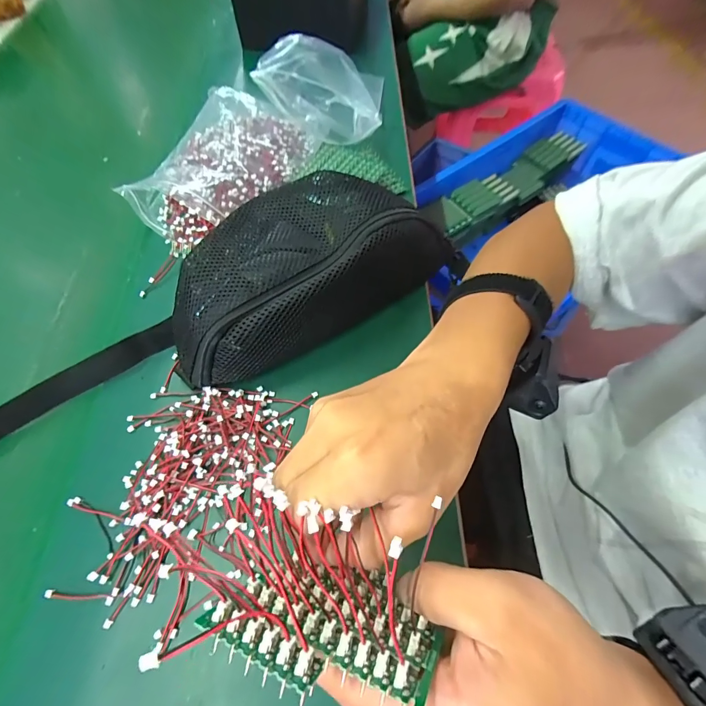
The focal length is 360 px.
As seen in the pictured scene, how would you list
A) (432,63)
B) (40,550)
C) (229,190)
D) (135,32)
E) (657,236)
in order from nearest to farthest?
(657,236) < (40,550) < (229,190) < (432,63) < (135,32)

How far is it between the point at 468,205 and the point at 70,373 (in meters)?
0.806

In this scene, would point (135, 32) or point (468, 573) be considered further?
point (135, 32)

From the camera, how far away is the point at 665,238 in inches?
9.02

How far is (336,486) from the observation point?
5.62 inches

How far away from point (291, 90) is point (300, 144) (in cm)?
6.3

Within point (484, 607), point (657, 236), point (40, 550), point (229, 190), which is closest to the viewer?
point (484, 607)

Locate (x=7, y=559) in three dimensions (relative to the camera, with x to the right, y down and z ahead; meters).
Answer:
(-0.254, 0.151, 0.268)

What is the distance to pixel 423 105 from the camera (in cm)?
109.2

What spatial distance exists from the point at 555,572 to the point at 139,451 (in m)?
0.419

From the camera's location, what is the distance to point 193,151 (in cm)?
42.8

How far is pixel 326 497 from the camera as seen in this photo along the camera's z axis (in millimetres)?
145

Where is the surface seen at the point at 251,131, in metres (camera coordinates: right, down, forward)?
(-0.130, -0.284, 0.467)

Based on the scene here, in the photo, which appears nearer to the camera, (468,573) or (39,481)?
(468,573)

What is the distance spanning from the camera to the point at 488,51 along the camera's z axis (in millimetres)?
952

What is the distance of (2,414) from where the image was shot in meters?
0.305

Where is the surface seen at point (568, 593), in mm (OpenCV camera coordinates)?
(220, 246, 372)

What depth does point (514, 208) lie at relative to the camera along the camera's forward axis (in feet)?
2.950

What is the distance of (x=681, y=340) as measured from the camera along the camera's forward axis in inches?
10.44

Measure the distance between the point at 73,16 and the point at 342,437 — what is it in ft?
6.589

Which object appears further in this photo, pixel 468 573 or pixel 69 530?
pixel 69 530

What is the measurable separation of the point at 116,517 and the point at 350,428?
0.225 meters

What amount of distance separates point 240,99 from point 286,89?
3.19 inches
